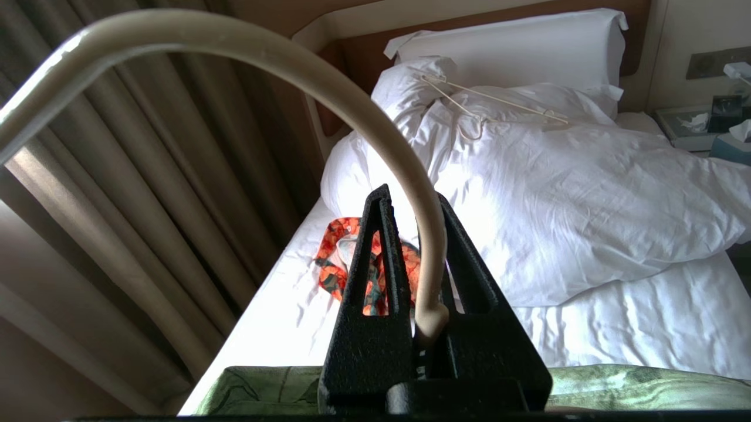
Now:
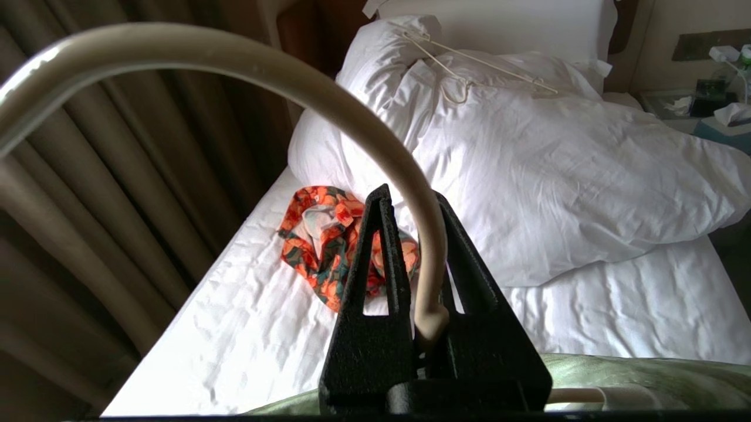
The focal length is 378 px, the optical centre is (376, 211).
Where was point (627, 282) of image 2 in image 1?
[644, 300]
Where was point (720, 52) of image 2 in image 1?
[734, 69]
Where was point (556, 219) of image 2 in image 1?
[569, 243]
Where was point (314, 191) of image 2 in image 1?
[346, 222]
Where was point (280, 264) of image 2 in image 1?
[318, 290]
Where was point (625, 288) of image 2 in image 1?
[641, 305]
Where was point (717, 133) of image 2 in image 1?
[734, 150]
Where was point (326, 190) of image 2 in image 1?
[357, 221]
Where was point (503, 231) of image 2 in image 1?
[521, 256]
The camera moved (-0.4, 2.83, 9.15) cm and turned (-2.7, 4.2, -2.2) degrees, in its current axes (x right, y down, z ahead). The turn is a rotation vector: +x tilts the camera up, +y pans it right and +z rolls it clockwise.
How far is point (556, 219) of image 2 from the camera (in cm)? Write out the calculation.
In image 1: (569, 243)
Lens distortion: small
Corrected for the turn = (569, 243) rotated by (2.7, -4.2, 2.2) degrees = (534, 231)
Parallax in x = 534 − 556 = -22 px
Pixels from centre = 534 − 376 = 158 px
Depth = (focal length × move right − pixels from centre × move ahead) ÷ parallax = (378 × (-0.4) − 158 × 9.15) ÷ (-22) = (-151.2 − 1445.7) ÷ (-22) = -1596.9 ÷ (-22) = 72.6 cm
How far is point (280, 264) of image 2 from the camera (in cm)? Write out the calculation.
In image 1: (318, 290)
Lens distortion: small
Corrected for the turn = (318, 290) rotated by (2.7, -4.2, 2.2) degrees = (287, 270)
Parallax in x = 287 − 280 = 7 px, too small to triangulate
Depth by eye ≈ 97.0 cm
